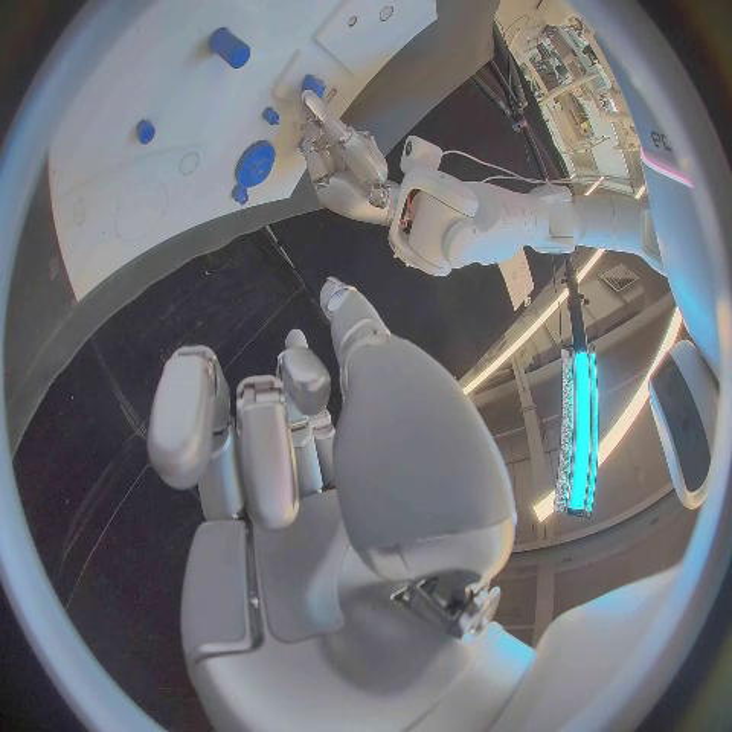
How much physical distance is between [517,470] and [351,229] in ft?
10.620

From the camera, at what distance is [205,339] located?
694mm

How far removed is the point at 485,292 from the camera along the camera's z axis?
1082 millimetres

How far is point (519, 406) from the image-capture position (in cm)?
247.5

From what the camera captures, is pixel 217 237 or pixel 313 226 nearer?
pixel 217 237

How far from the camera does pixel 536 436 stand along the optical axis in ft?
6.330

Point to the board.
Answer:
[124, 215]

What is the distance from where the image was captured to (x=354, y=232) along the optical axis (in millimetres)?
1010

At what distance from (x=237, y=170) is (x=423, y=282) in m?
1.041

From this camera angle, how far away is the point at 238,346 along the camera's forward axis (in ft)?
2.624

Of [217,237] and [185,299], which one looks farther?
[185,299]

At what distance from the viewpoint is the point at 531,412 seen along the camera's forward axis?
2.072 m

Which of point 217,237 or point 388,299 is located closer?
point 217,237

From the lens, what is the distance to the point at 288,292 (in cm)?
103.7

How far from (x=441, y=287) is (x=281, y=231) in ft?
3.076

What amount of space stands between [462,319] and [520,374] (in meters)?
2.157

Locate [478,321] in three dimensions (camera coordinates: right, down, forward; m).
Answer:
(0.729, -0.220, 1.140)

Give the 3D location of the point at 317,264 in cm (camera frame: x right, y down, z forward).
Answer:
(-22.8, -44.6, 107.4)
